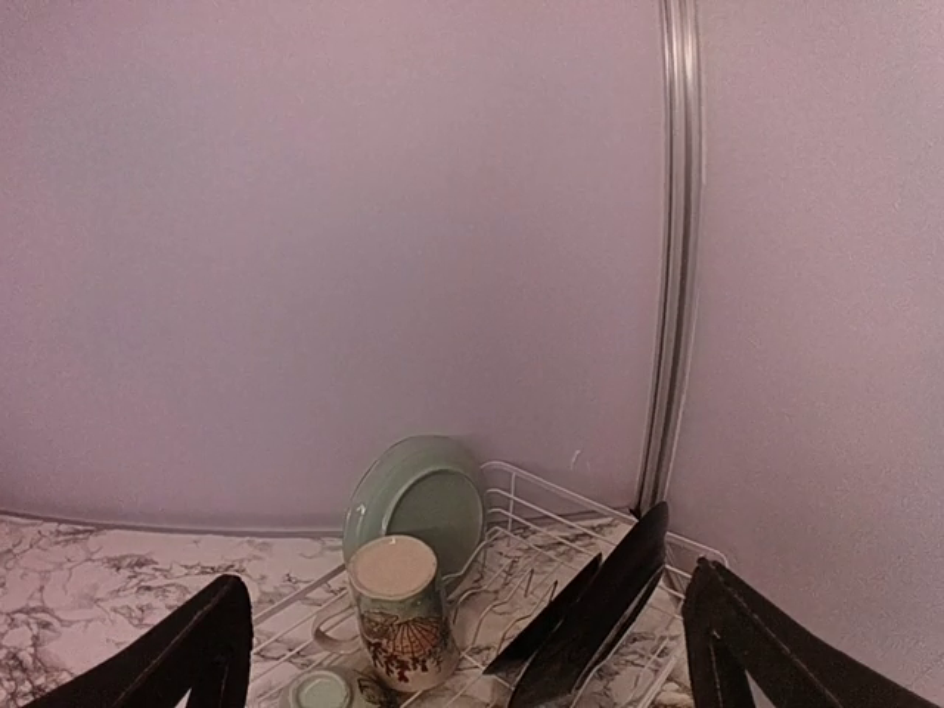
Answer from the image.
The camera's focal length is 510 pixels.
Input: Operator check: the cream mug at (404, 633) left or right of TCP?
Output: left
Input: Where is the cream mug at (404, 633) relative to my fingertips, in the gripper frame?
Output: 4.5 centimeters left; 28.5 centimeters down; 17.3 centimeters forward.
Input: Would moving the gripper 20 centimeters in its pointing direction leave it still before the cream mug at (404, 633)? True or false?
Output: False.
